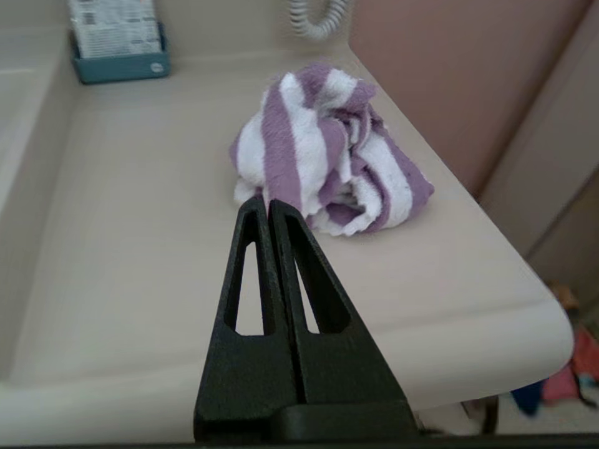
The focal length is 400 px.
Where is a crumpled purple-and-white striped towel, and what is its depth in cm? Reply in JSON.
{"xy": [327, 150], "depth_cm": 27.9}
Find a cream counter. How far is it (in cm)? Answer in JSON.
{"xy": [152, 206], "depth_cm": 33.4}
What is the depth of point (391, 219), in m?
0.295
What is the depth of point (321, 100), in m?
0.284
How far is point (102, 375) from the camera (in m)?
0.237
